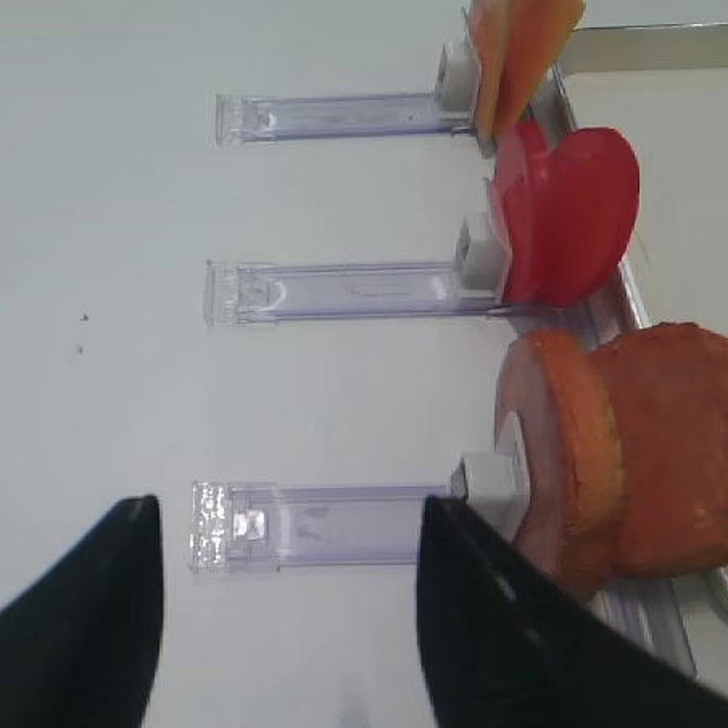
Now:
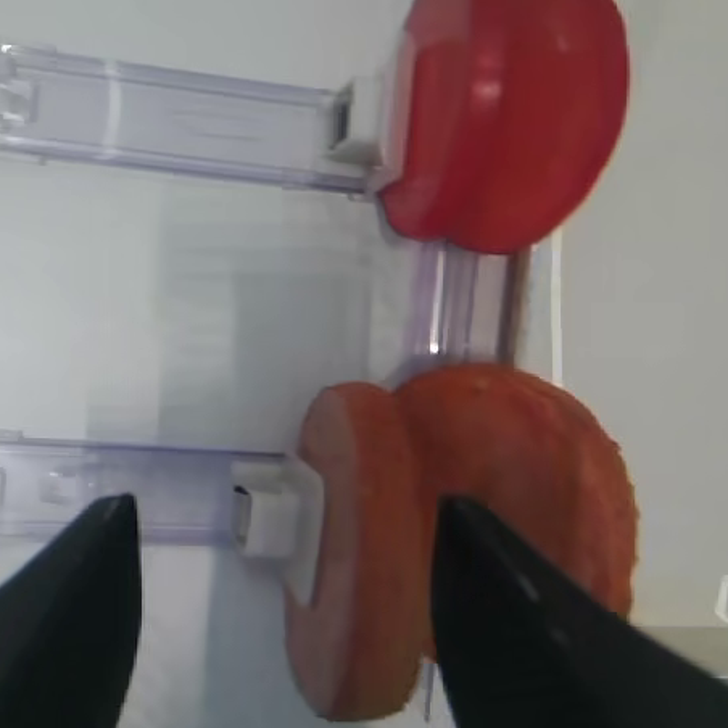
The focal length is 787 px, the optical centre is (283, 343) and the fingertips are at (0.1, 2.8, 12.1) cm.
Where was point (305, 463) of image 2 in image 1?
[504, 419]
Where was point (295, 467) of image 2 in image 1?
[496, 446]
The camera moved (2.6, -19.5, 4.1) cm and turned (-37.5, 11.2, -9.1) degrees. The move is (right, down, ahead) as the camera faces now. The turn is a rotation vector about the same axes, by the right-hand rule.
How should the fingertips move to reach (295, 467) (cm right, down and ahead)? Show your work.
In image 1: (496, 446)
Lens distortion: small
Corrected for the turn = (496, 446) rotated by (37.5, -11.2, 9.1) degrees = (374, -80)
Shift in y = -80 - 467 = -547 px
Pixels from centre = -80 - 343 = -423 px
Depth = (focal length × move down - pixels from centre × move ahead) / shift = (787 × (-19.5) - (-423) × 4.1) / (-547) = (-15346.5 - (-1734.3)) / (-547) = -13612.2 / (-547) = 24.9 cm
Right of the camera = (x - centre x) × depth / focal length = (295 - 283) × 24.9 / 787 = 0.4 cm
Down from the camera = (y - centre y) × depth / focal length = (467 - 343) × 24.9 / 787 = 3.9 cm
From the fingertips = (right, down, depth) - fingertips = (0.4, 3.9, 24.9) - (0.1, 2.8, 12.1) = (0.3, 1.1, 12.8) cm
Would the fingertips close on that exact spot? no
